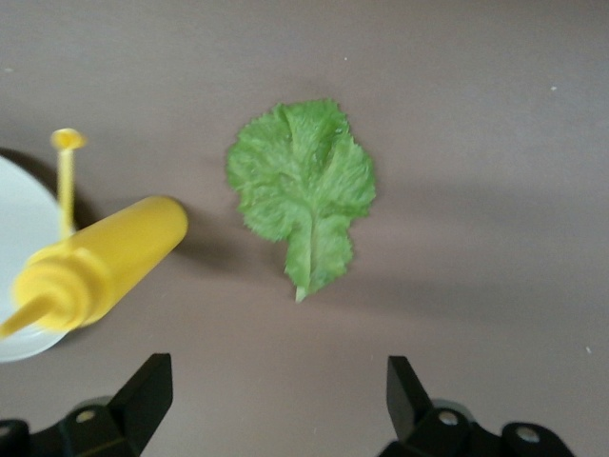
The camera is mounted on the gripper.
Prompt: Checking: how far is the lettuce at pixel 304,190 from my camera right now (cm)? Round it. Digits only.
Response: 30

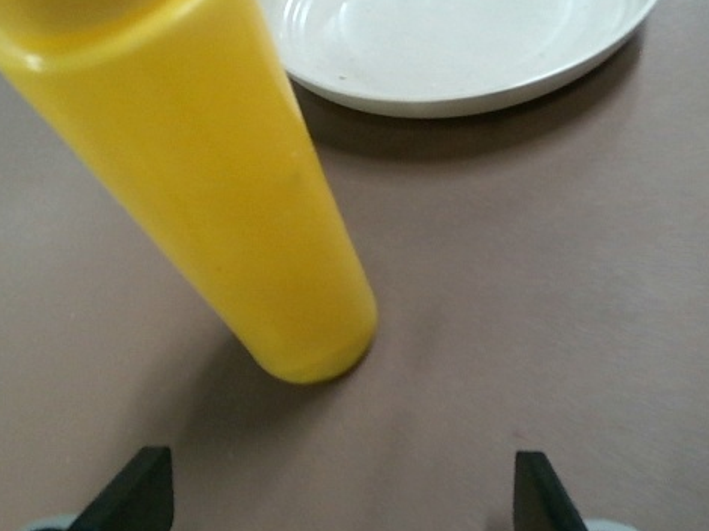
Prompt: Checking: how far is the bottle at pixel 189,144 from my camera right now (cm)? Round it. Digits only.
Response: 11

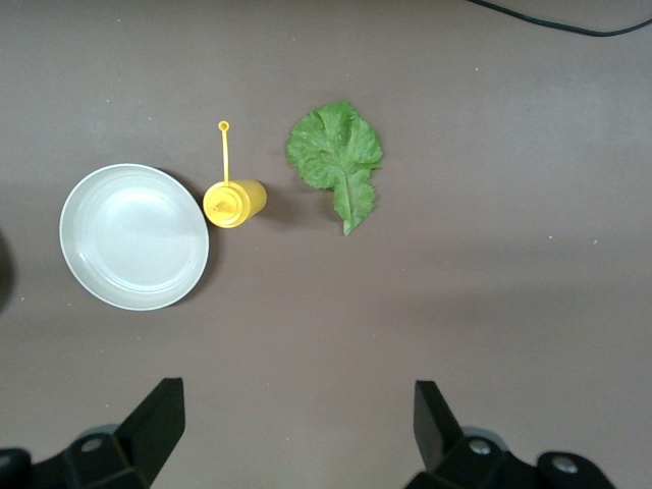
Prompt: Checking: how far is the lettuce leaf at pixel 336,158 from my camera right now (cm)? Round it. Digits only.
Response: 51

